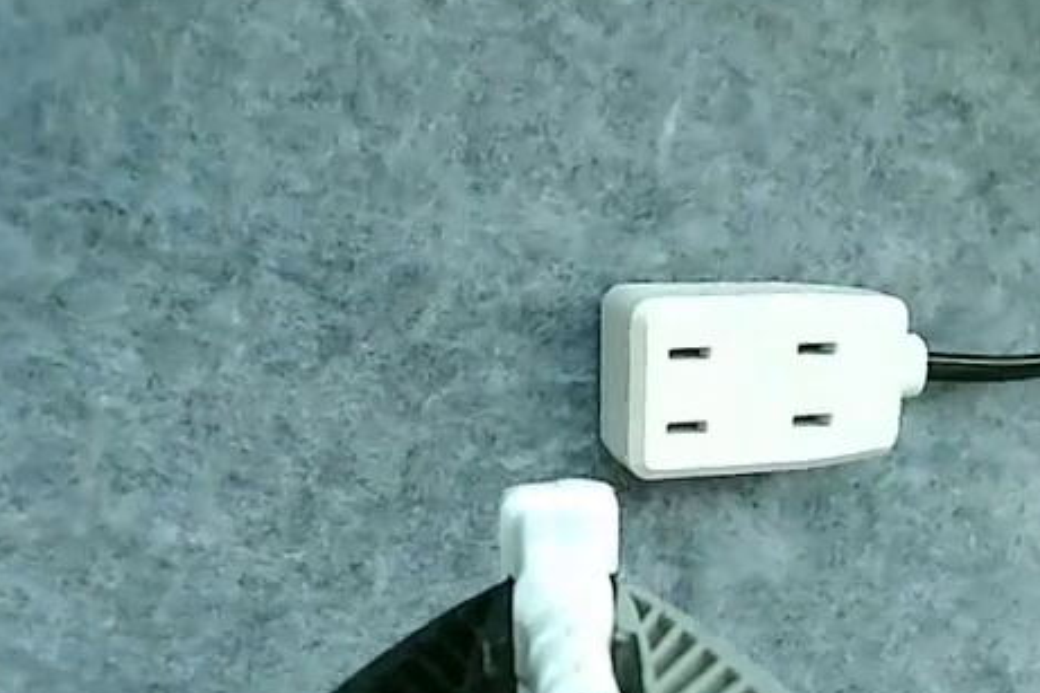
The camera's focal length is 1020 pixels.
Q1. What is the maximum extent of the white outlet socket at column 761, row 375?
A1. 6.0 cm

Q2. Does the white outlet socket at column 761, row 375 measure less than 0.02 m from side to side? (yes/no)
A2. no

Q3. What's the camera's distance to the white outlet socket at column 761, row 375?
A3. 17.3 cm

